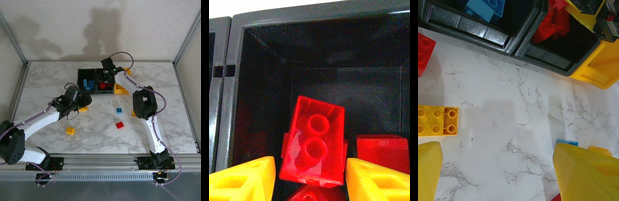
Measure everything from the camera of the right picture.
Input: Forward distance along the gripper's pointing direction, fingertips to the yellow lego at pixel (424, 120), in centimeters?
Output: roughly 6.4 centimeters
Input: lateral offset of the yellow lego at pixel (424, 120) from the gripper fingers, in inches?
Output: left by 2.9 inches
